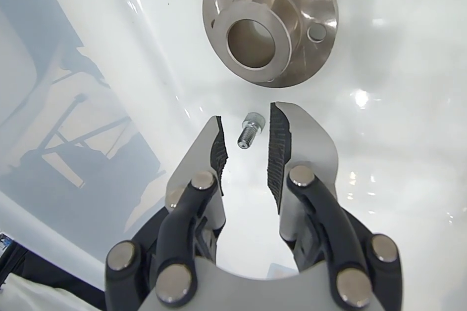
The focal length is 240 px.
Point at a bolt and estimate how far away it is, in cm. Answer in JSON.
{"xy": [249, 130], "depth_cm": 13.5}
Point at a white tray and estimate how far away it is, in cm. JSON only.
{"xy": [408, 128], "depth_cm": 11.4}
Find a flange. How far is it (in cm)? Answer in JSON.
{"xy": [268, 21], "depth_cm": 7.7}
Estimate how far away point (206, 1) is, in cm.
9.4
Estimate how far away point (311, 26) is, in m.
0.085
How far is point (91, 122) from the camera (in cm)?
18.3
